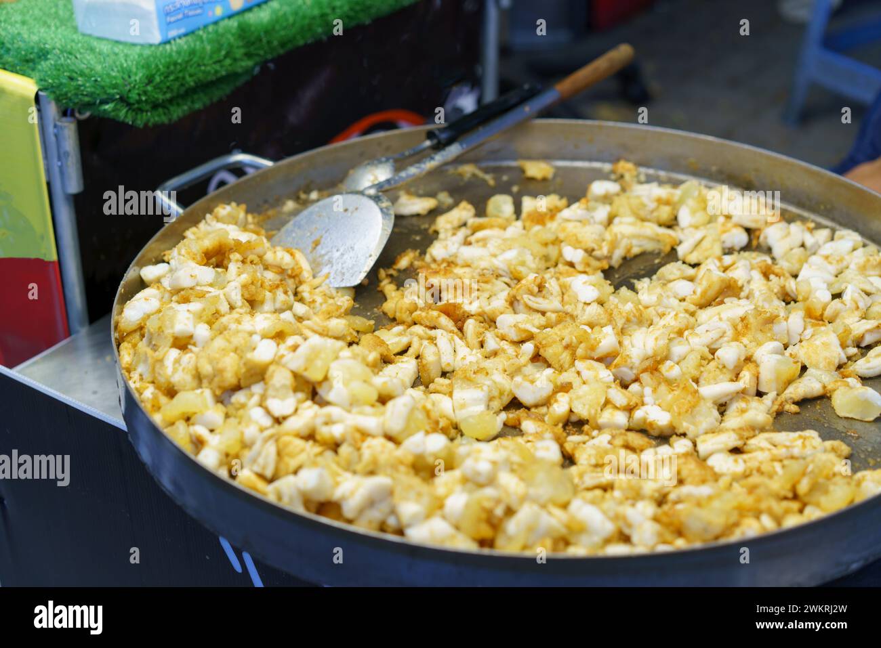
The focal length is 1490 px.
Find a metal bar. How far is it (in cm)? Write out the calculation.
Pixel: (64, 212)
Endpoints: (43, 93), (79, 330)
Size in the image = sqrt((79 - 43)^2 + (330 - 93)^2) = 240 px
Actual size: about 24.3 cm
Distance from the camera = focal length * actual size / size in the image = 1490 * 24.3 / 240 = 150.9 cm
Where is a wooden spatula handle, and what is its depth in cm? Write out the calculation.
Pixel: (596, 70)
Endpoints: (560, 93), (633, 49)
Size in the image = sqrt((633 - 560)^2 + (93 - 49)^2) = 85 px
Actual size: about 10.0 cm
Distance from the camera = focal length * actual size / size in the image = 1490 * 10.0 / 85 = 175.3 cm
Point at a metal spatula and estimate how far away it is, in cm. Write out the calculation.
Pixel: (373, 213)
Endpoints: (307, 255), (629, 47)
Size in the image = sqrt((629 - 307)^2 + (255 - 47)^2) = 383 px
Actual size: about 39.5 cm
Distance from the camera = focal length * actual size / size in the image = 1490 * 39.5 / 383 = 153.7 cm
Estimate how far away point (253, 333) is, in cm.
132.3
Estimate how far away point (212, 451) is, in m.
1.232
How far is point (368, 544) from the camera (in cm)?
114.6
